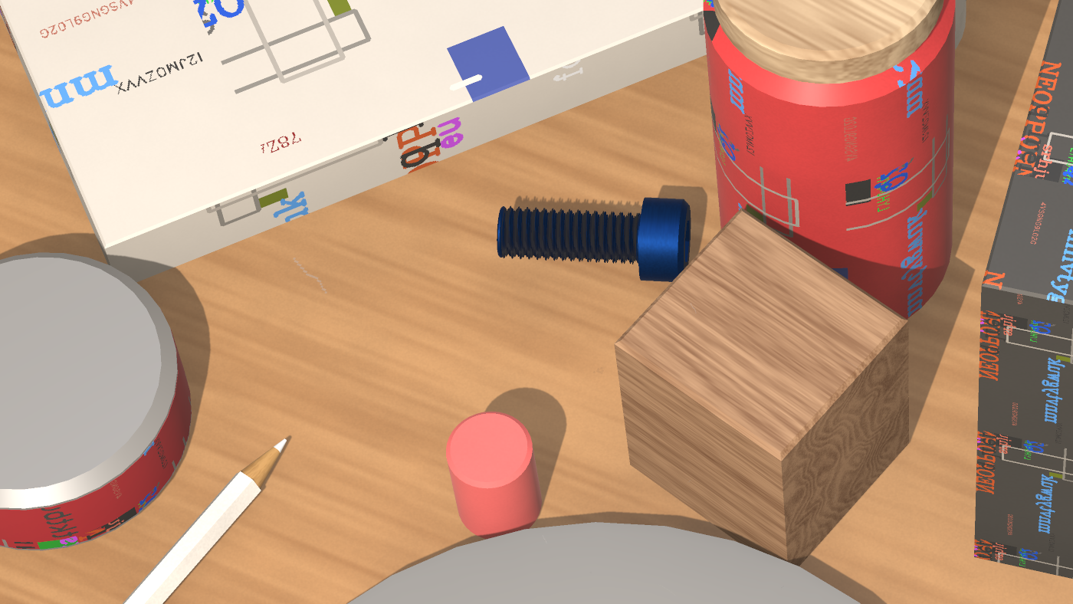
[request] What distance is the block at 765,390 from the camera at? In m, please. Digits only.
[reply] 1.103
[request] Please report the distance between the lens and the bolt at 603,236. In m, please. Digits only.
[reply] 1.199
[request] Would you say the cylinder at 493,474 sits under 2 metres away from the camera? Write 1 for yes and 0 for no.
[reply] 1
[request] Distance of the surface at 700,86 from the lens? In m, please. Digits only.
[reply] 1.243
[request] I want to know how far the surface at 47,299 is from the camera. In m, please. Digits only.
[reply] 1.183
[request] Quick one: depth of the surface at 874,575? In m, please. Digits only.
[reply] 1.155
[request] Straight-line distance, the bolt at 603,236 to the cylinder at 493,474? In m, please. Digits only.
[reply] 0.095
